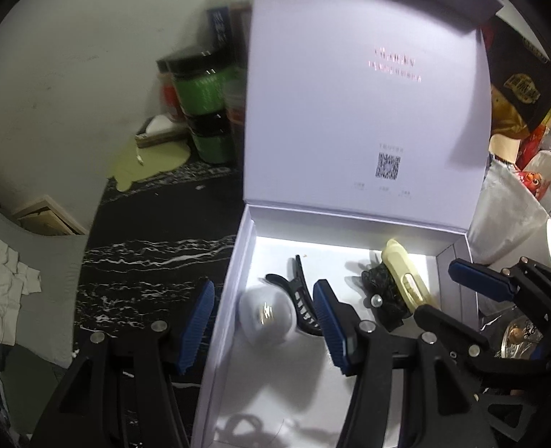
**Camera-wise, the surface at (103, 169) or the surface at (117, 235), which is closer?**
the surface at (117, 235)

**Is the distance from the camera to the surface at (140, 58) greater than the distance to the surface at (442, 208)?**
yes

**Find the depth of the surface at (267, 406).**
roughly 0.144 m

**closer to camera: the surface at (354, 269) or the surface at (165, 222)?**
the surface at (354, 269)

